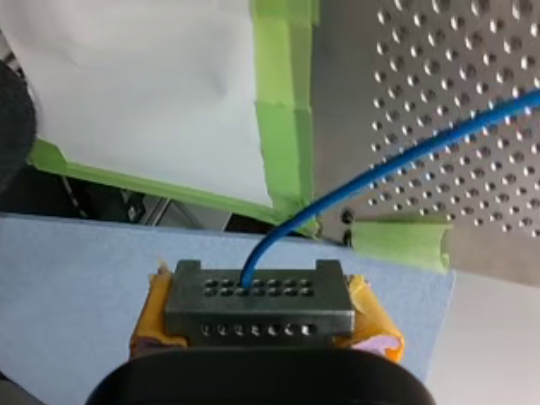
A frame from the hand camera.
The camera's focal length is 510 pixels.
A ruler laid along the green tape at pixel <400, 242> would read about 3 inches.
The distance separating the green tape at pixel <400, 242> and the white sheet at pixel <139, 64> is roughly 10 inches.
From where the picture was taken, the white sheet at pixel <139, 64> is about 16 inches away.
